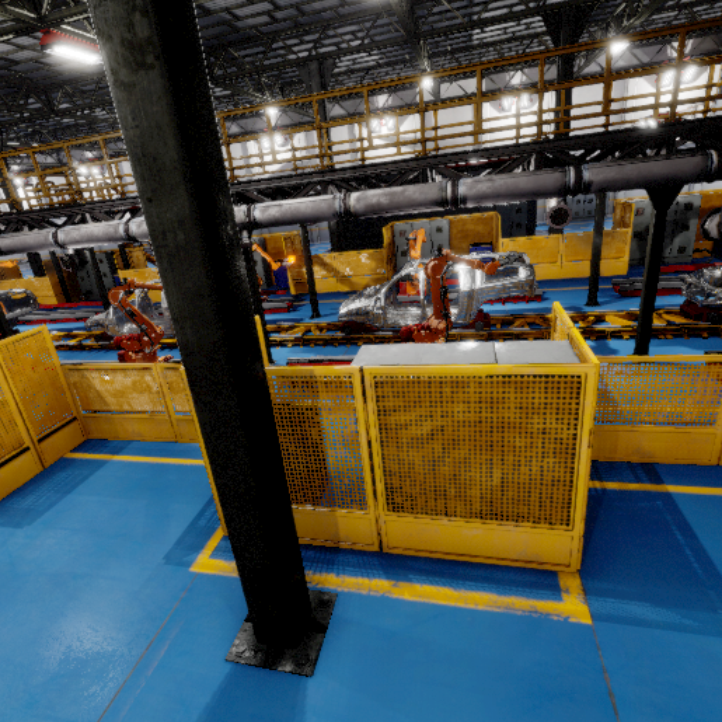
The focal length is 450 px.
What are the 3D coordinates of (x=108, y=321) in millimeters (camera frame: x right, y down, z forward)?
(-7442, -1149, 12878)

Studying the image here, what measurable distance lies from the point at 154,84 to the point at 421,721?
469 centimetres

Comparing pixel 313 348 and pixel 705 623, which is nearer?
pixel 705 623

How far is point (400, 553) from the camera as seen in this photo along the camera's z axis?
5007 mm

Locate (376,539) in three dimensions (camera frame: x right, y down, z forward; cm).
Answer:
(16, 198, 500)

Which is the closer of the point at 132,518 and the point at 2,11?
the point at 132,518

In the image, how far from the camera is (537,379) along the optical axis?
3.95 meters

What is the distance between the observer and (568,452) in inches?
163

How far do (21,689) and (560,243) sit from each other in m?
16.6

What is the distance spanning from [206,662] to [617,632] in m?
3.64

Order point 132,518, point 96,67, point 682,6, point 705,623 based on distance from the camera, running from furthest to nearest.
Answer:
point 682,6, point 96,67, point 132,518, point 705,623

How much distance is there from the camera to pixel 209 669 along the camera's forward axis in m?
3.96

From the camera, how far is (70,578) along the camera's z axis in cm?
508

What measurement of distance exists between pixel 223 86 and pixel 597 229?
588 inches

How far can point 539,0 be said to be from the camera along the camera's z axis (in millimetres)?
16209

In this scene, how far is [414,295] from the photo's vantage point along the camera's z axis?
1410cm

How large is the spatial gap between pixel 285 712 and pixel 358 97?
32.8 m

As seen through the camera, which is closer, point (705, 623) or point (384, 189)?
point (705, 623)

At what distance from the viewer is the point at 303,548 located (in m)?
5.20

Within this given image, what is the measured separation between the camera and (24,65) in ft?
51.1

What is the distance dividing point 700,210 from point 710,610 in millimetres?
16399

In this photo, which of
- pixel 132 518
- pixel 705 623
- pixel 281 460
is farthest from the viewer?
pixel 132 518

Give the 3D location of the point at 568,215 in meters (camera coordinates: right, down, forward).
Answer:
(5.31, -3.75, 11.78)
